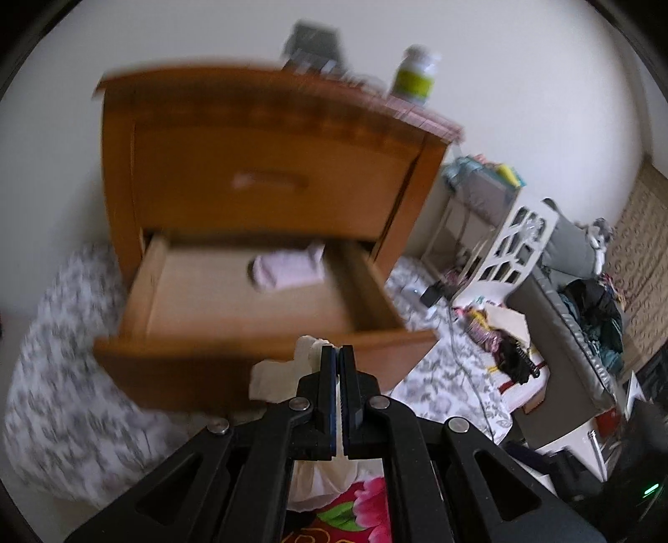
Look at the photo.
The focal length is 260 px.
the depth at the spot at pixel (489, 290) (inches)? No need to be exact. about 33 in
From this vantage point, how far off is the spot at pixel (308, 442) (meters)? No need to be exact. about 0.07 m
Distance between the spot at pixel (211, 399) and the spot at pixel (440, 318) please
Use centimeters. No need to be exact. about 68 cm
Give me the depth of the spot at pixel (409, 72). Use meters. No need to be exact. about 0.25 m
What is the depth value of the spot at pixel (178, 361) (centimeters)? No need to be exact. about 19 cm
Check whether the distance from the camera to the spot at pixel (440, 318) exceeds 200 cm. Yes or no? no
